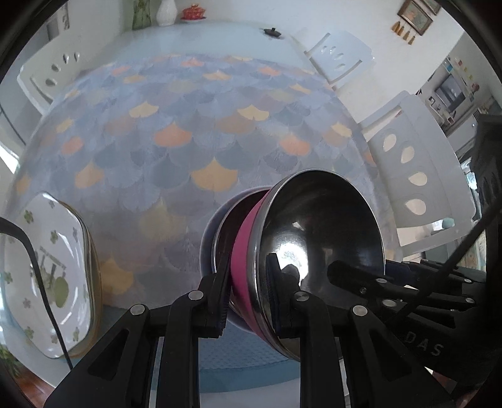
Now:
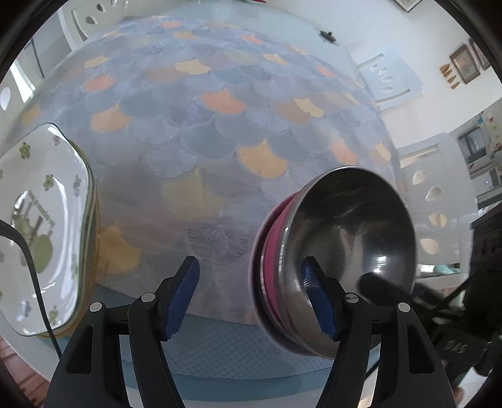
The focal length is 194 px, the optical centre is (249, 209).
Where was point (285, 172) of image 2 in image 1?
[236, 181]
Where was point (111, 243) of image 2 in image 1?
[111, 272]
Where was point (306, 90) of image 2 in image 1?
[249, 97]
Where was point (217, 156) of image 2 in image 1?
[175, 184]
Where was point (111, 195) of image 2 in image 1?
[102, 235]
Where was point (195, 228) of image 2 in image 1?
[169, 246]
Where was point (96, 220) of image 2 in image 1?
[94, 256]
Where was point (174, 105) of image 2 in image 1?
[134, 150]
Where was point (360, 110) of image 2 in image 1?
[310, 97]
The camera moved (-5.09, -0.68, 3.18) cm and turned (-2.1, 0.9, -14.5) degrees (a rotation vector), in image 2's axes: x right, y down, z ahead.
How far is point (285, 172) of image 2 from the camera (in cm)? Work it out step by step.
Match in image 1: (236, 181)
Lens distortion: small
With the camera's turn undone = (236, 181) rotated by (2.1, -0.9, 14.5) degrees = (241, 171)
Parallax in x = 241 - 285 = -44 px
Pixels from centre = 241 - 249 = -8 px
Depth = (focal length * move right - pixels from centre * move ahead) / parallax = (194 * (-5.09) - (-8) * 3.18) / (-44) = (-987.46 - (-25.44)) / (-44) = -962.02 / (-44) = 21.9 cm
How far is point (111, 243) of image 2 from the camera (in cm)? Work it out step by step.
Match in image 1: (111, 272)
Lens distortion: too large to triangulate
Depth by eye ≈ 13.9 cm
